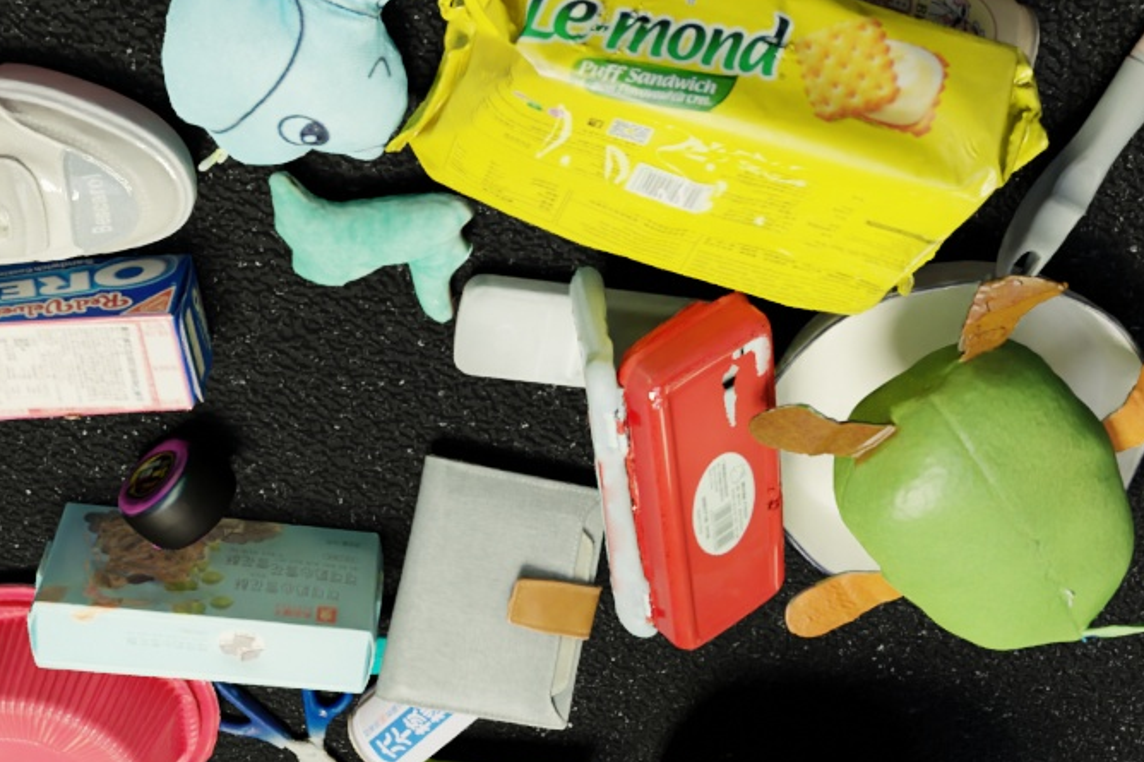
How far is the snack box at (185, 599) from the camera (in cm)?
83.3
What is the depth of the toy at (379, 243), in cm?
73.1
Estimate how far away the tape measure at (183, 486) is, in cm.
80.0
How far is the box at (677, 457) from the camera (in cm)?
75.7
